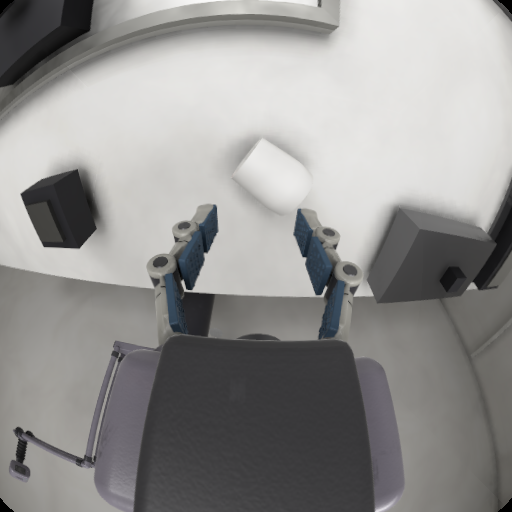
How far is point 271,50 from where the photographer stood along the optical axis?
0.162 m

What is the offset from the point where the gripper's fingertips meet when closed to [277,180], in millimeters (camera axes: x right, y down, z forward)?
(22, -62, 72)

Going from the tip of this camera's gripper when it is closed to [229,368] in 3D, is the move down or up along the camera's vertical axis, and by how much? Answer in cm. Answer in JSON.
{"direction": "down", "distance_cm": 3.3}

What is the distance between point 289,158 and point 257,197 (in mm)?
58

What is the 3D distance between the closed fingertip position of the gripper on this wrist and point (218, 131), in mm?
173

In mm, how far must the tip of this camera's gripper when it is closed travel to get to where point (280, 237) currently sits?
201

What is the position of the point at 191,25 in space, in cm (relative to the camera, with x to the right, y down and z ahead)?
(-7.2, -25.6, 12.6)

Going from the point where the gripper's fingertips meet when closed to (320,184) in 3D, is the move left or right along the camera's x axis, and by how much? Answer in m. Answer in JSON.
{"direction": "right", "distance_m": 0.090}

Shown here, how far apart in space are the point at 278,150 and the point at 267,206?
66 mm

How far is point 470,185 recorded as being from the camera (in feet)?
0.791

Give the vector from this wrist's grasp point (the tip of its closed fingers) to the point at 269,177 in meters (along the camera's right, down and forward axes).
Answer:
(0.014, -0.064, 0.071)

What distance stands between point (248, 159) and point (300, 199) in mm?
71

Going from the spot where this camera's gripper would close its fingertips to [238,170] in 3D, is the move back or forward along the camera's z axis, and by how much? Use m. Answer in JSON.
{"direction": "forward", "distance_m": 0.071}

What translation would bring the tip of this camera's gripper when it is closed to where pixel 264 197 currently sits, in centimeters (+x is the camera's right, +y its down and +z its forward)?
(0.9, -4.8, 8.9)

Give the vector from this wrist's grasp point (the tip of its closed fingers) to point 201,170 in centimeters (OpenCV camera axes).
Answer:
(-7.4, -9.9, 12.6)

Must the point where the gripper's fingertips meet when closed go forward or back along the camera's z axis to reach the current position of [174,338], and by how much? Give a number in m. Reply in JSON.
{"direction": "back", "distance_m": 0.109}

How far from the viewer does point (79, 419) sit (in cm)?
46.0

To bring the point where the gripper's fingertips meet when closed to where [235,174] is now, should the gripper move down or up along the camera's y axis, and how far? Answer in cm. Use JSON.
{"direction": "up", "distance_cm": 7.1}

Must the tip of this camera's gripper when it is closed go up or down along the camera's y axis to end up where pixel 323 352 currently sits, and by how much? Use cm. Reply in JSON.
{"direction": "down", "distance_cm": 3.2}

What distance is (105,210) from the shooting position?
0.299 meters
